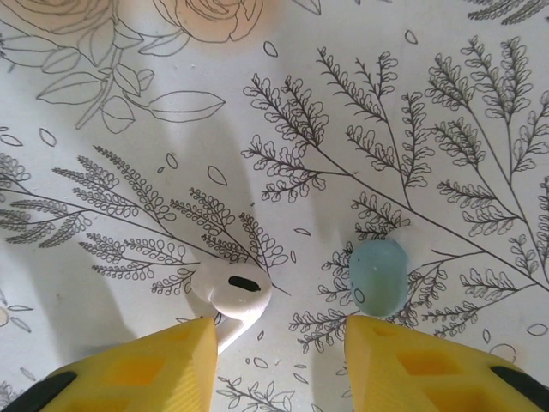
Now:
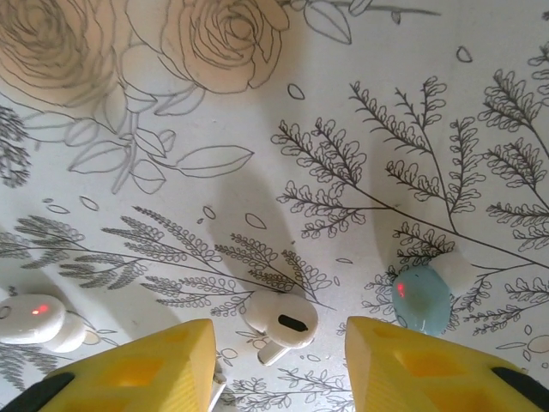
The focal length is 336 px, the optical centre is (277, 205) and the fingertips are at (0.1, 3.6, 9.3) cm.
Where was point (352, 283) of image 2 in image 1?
[309, 261]
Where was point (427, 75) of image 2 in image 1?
[382, 50]
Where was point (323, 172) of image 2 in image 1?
[288, 130]
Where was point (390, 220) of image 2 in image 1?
[349, 188]
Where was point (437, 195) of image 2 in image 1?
[393, 165]
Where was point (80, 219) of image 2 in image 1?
[32, 154]
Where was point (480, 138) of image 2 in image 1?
[428, 113]
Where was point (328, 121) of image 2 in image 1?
[297, 80]
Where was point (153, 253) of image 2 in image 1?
[103, 204]
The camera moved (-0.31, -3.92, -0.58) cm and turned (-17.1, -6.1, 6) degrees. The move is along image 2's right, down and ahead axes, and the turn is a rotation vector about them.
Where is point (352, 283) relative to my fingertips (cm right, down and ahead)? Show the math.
Same point in image 1: (309, 261)
Lens distortion: small
With the camera's turn undone = (309, 261) rotated by (17.1, 6.1, -6) degrees = (346, 154)
Disparity in y = 154 − 283 = -129 px
Pixels from centre = 154 − 205 = -51 px
Depth = (focal length × move down − pixels from centre × move ahead) / disparity = (336 × (-3.92) − (-51) × (-0.58)) / (-129) = (-1317.12 − 29.58) / (-129) = -1346.7 / (-129) = 10.4 cm
Right of the camera = (x − centre x) × depth / focal length = (352 − 277) × 10.4 / 336 = 2.3 cm
Down from the camera = (y − centre y) × depth / focal length = (283 − 205) × 10.4 / 336 = 2.4 cm
Offset = (right, down, depth) − fingertips = (2.3, 2.4, 10.4) − (0.1, 3.6, 9.3) = (2.2, -1.2, 1.1) cm
Between the fingers? no
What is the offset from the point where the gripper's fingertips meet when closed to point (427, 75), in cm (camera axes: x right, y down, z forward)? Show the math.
Same point in image 1: (382, 50)
Lens distortion: small
With the camera's turn undone = (382, 50) rotated by (17.1, 6.1, -6) degrees = (425, -124)
Disparity in y = -124 − 75 = -199 px
Pixels from centre = -124 − 205 = -329 px
Depth = (focal length × move down − pixels from centre × move ahead) / disparity = (336 × (-3.92) − (-329) × (-0.58)) / (-199) = (-1317.12 − 190.82) / (-199) = -1507.94 / (-199) = 7.6 cm
Right of the camera = (x − centre x) × depth / focal length = (427 − 277) × 7.6 / 336 = 3.4 cm
Down from the camera = (y − centre y) × depth / focal length = (75 − 205) × 7.6 / 336 = -2.9 cm
Offset = (right, down, depth) − fingertips = (3.4, -2.9, 7.6) − (0.1, 3.6, 9.3) = (3.3, -6.5, -1.7) cm
Between the fingers? no
